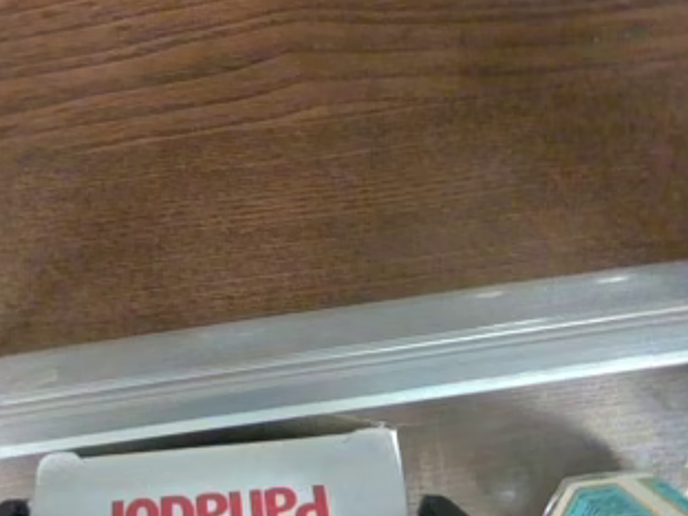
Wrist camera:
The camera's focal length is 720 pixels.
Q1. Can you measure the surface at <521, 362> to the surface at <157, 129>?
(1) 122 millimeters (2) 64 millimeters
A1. (1) 122 millimeters

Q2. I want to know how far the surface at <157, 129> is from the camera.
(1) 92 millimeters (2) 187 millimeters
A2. (2) 187 millimeters

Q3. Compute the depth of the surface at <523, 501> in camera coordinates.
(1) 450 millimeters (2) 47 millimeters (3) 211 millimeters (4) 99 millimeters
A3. (3) 211 millimeters

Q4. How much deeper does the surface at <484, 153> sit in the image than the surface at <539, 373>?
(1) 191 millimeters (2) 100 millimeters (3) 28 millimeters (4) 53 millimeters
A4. (2) 100 millimeters

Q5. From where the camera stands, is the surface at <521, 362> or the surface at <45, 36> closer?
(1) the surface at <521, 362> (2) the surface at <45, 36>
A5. (1) the surface at <521, 362>

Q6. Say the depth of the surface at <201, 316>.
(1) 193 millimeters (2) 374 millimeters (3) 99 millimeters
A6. (1) 193 millimeters

